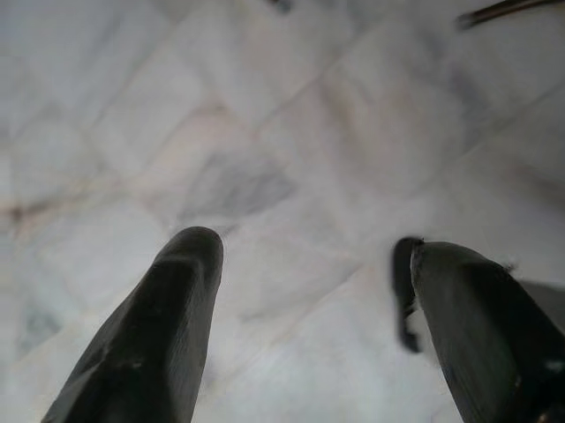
### In terms of distance to the camera, which is greater: the surface at (305, 277) or the surface at (499, 278)?
The surface at (305, 277)

### Which is further off, the surface at (46, 27) or the surface at (291, 314)?
The surface at (46, 27)

### The surface at (48, 77) — depth?
85.4 cm

